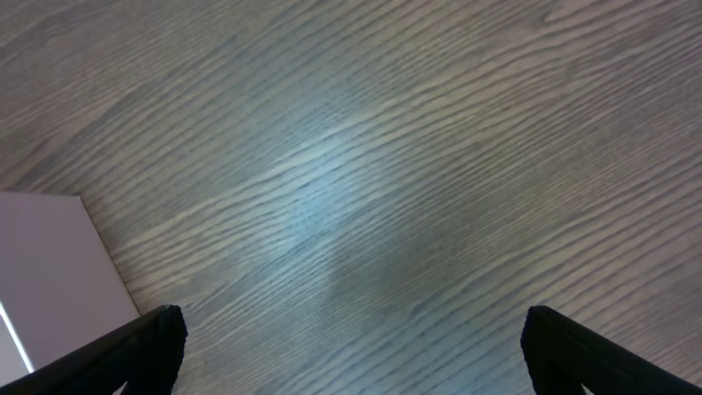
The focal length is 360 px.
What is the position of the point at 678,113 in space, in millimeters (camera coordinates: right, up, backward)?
(282, 70, -301)

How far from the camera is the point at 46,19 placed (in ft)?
1.067

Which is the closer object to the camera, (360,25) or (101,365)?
(101,365)

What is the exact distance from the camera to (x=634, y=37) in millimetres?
306

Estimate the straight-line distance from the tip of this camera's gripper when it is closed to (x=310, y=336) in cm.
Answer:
22.5

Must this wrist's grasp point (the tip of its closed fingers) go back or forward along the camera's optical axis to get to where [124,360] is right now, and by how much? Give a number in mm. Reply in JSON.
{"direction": "back", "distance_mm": 23}

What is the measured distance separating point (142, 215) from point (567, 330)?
0.328m

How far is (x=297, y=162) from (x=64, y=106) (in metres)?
0.220

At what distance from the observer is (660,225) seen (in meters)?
0.296

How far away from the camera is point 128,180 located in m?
0.314

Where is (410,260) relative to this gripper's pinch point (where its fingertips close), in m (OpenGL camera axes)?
(0.054, -0.020, -0.207)

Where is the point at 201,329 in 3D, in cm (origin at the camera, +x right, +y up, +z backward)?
(-12.6, -11.5, -30.4)

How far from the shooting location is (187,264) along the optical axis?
30.8 cm

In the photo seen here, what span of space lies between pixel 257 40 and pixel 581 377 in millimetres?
330

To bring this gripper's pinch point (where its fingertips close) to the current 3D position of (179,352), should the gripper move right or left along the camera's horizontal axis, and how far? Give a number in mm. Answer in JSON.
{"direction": "left", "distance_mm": 45}

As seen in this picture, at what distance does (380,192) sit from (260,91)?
0.138 meters

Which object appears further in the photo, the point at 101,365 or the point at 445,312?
the point at 445,312

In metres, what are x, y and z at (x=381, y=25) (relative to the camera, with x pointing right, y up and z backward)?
(0.030, 0.151, -0.315)

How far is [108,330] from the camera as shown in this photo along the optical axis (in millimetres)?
268

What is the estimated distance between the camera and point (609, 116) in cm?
30.3

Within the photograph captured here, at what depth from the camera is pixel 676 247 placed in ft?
0.968

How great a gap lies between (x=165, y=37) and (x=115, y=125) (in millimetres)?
91

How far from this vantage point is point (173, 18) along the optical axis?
0.322m
